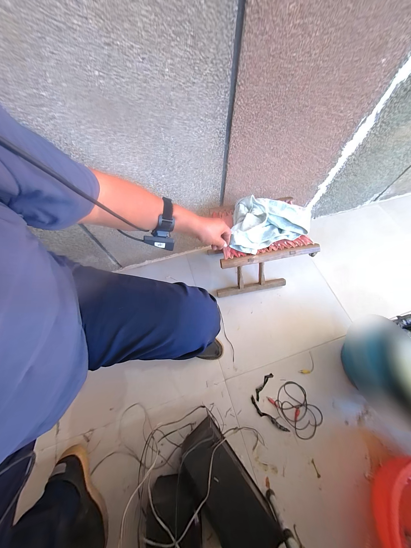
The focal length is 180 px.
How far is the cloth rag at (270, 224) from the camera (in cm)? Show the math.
Opposite edges: (231, 227), (310, 227)
Physical size ≈ 25.1 cm
Size in the image = 310 - 231 = 79 px
Depth = focal length · physical size / size in the image = 180 · 25.1 / 79 = 57.2 cm
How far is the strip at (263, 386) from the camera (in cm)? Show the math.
Opposite edges: (271, 373), (256, 399)
Physical size ≈ 11.4 cm
Size in the image = √((271 - 256)² + (399 - 373)²) = 30 px
Depth = focal length · physical size / size in the image = 180 · 11.4 / 30 = 68.4 cm
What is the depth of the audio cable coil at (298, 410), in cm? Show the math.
Opposite edges: (279, 386), (315, 433)
Physical size ≈ 20.3 cm
Size in the image = √((315 - 279)² + (433 - 386)²) = 59 px
Depth = focal length · physical size / size in the image = 180 · 20.3 / 59 = 61.9 cm
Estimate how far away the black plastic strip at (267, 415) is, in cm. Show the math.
Opposite edges: (251, 397), (288, 432)
Physical size ≈ 17.7 cm
Size in the image = √((288 - 251)² + (432 - 397)²) = 51 px
Depth = focal length · physical size / size in the image = 180 · 17.7 / 51 = 62.5 cm
